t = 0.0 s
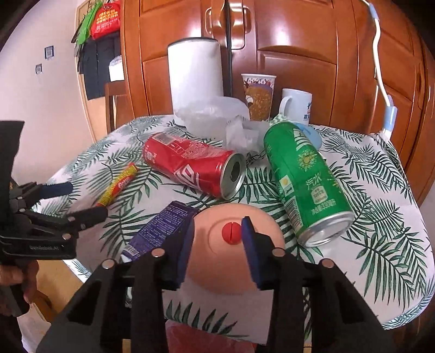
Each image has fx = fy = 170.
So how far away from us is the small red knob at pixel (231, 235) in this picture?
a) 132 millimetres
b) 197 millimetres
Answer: a
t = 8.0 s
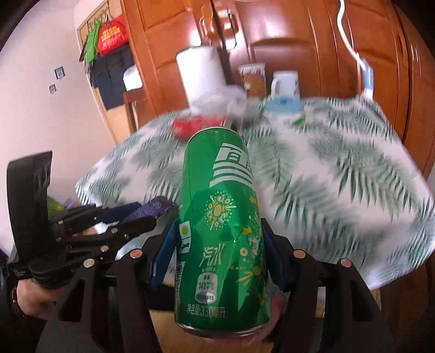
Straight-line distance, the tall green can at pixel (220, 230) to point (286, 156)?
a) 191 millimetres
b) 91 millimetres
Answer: a
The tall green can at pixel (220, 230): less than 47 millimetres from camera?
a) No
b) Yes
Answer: a
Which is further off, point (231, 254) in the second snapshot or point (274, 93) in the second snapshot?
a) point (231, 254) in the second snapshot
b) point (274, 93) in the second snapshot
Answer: b
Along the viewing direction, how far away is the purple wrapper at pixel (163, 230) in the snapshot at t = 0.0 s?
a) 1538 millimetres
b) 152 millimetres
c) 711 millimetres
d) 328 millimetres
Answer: b
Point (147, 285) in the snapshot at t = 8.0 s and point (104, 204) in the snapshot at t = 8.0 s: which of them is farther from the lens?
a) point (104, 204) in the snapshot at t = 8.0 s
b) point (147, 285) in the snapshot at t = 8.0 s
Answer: a
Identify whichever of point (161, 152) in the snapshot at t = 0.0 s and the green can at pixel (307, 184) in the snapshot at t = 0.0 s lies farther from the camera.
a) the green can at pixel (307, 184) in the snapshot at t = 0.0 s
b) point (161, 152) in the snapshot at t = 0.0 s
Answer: b
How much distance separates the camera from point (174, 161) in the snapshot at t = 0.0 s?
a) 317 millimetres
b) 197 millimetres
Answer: b
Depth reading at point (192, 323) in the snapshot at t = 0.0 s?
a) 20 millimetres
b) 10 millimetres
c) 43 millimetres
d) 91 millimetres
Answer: d
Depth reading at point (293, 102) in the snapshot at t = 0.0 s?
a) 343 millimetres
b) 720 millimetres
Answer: a
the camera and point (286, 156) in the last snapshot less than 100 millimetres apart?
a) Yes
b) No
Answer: b
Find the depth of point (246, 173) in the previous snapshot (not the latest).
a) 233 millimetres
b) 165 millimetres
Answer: a
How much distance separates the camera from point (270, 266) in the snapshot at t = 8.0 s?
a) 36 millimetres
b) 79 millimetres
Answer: b
